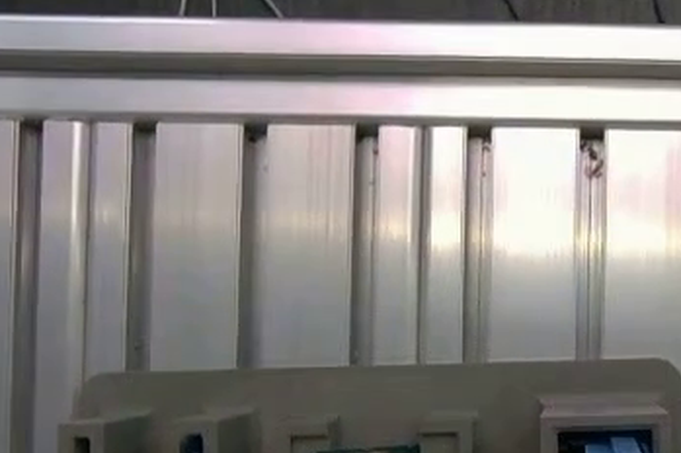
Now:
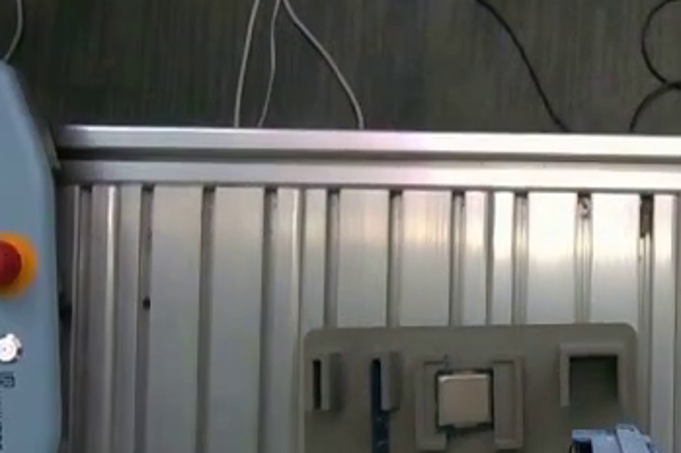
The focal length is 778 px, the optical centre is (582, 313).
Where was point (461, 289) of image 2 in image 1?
[372, 305]
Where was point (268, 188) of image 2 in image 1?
[27, 121]
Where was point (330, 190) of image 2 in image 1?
[139, 125]
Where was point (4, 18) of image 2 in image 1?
out of view
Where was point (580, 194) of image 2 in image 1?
[585, 132]
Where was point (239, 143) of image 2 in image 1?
out of view
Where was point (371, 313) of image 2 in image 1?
[212, 345]
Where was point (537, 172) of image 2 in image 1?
[507, 93]
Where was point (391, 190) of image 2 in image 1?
[246, 125]
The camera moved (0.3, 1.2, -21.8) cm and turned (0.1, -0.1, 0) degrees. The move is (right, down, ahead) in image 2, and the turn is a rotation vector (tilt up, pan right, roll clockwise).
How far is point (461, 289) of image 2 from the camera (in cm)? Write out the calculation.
Same point in image 1: (372, 305)
Lens distortion: small
Corrected for the turn = (372, 305) rotated by (-0.1, 0.1, 0) degrees = (373, 306)
Disparity in x = 373 − 461 = -88 px
Pixels from centre = 373 − 582 = -209 px
Depth = (focal length × move right − pixels from centre × move ahead) ÷ disparity = (778 × 0.3 − (-209) × (-21.8)) ÷ (-88) = (233.4 − 4556.2) ÷ (-88) = -4322.8 ÷ (-88) = 49.1 cm
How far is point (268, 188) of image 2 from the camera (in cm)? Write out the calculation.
Same point in image 1: (27, 121)
Lens distortion: too large to triangulate
Depth ≈ 49.5 cm
